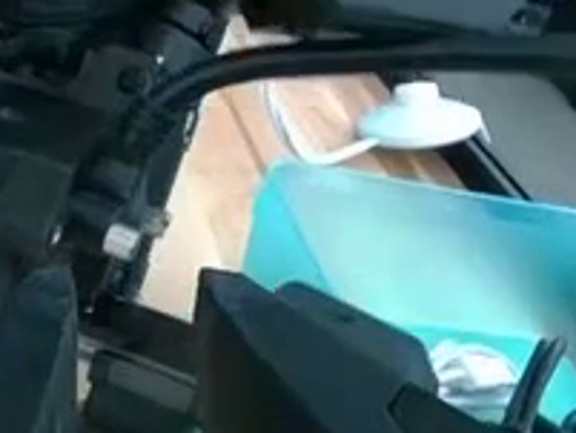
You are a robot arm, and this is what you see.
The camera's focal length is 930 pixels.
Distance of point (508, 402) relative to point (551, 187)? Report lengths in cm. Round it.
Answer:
Close to 247 cm.
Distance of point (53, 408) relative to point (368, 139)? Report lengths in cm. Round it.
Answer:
Close to 50 cm.
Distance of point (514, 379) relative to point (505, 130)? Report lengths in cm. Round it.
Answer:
Close to 266 cm.
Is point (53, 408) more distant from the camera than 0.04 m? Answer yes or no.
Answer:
yes
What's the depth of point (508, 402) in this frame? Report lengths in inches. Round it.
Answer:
15 in.
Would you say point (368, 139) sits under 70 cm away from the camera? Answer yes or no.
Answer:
yes
